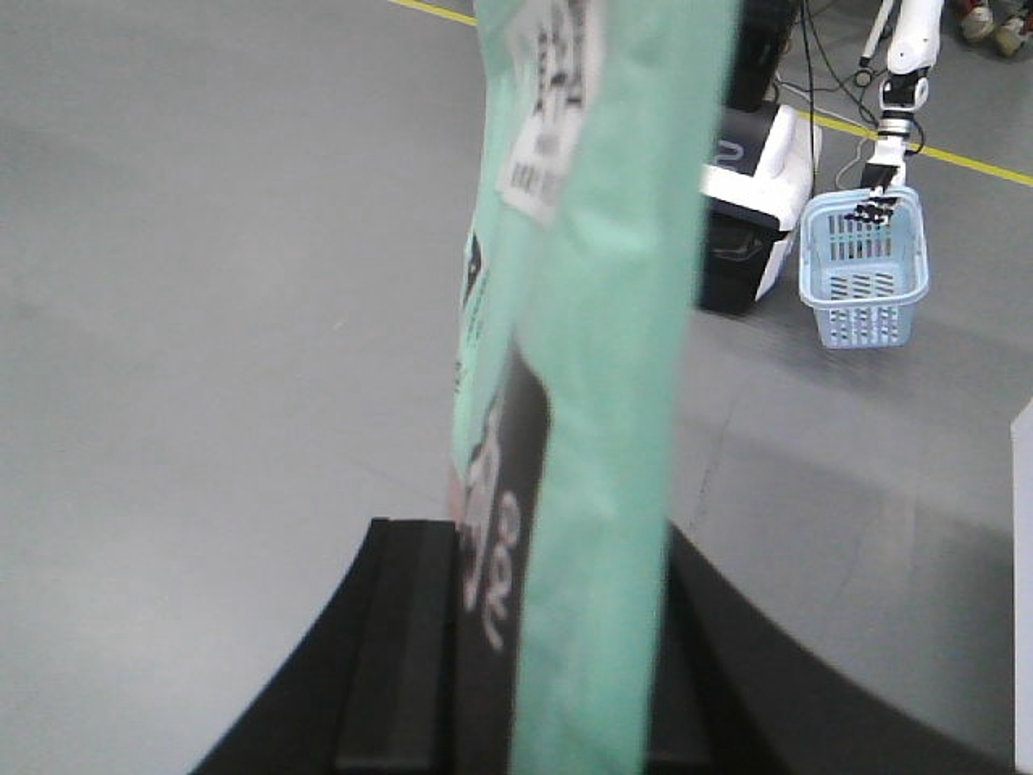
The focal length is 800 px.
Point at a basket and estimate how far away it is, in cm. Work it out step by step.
Position in the image: (862, 270)
Opposite edges: (856, 189), (868, 345)
Apparent size = sqrt((868 - 856)^2 + (345 - 189)^2) = 156 px
Real size ≈ 31.6 cm
Depth = focal length * real size / apparent size = 800 * 31.6 / 156 = 162.1 cm
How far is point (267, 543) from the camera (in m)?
1.330
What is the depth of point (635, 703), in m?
0.078
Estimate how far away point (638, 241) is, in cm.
7.5
